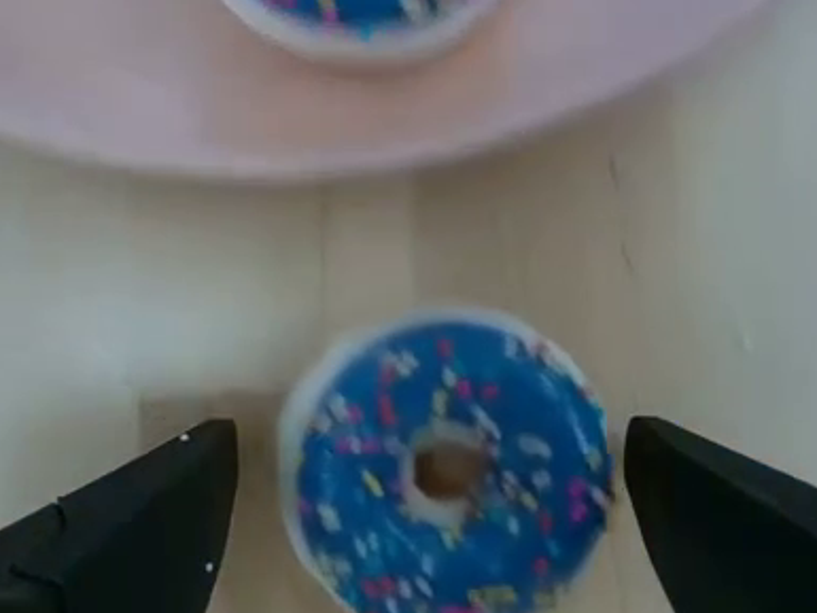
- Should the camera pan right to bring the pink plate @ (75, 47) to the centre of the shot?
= no
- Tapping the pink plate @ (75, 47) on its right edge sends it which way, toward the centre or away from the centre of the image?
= away from the centre
